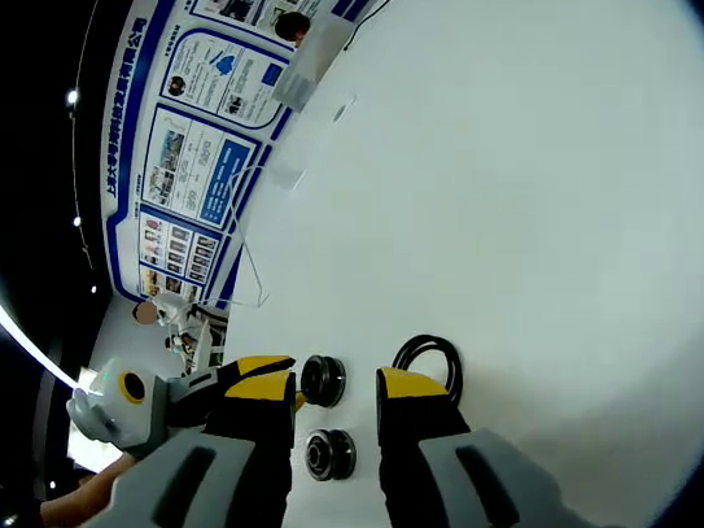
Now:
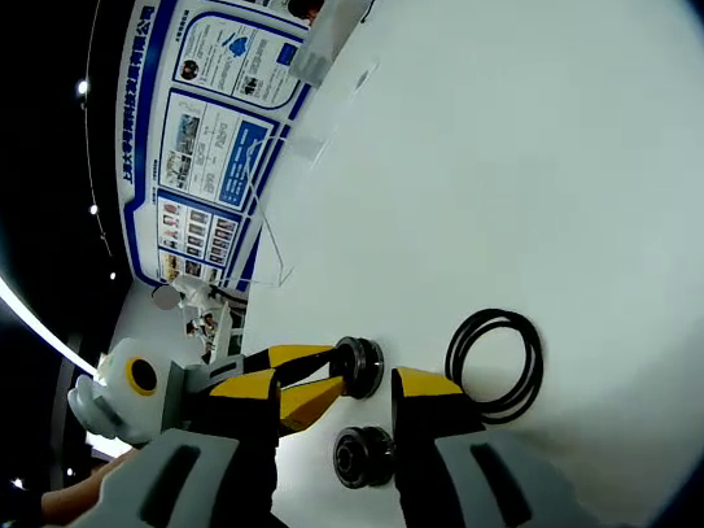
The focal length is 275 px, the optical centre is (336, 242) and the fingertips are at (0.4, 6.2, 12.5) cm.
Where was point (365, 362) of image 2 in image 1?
[329, 377]
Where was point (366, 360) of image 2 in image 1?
[329, 374]
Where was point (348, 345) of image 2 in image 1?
[315, 362]
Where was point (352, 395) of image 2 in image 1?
[318, 403]
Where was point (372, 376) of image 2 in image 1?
[336, 388]
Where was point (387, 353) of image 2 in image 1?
[348, 369]
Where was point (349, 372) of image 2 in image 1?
[315, 385]
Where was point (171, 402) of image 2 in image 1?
[157, 411]
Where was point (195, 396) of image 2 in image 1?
[176, 405]
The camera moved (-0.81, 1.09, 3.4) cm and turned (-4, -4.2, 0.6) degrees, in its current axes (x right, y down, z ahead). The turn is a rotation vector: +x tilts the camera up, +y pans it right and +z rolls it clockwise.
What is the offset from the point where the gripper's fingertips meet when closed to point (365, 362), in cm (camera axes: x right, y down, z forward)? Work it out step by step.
Same point in image 1: (329, 377)
Lens distortion: too large to triangulate
Estimated depth: about 15.8 cm
Right of the camera: about 1.8 cm
Down from the camera: about 7.4 cm
From the fingertips = (right, down, depth) - fingertips = (1.8, 7.4, 15.8) - (0.4, 6.2, 12.5) = (1.4, 1.2, 3.3) cm
Between the fingers? no
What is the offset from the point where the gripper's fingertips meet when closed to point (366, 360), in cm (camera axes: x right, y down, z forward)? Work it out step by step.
Same point in image 1: (329, 374)
Lens distortion: too large to triangulate
Estimated depth: about 15.9 cm
Right of the camera: about 1.9 cm
Down from the camera: about 7.3 cm
From the fingertips = (right, down, depth) - fingertips = (1.9, 7.3, 15.9) - (0.4, 6.2, 12.5) = (1.5, 1.1, 3.4) cm
Between the fingers? no
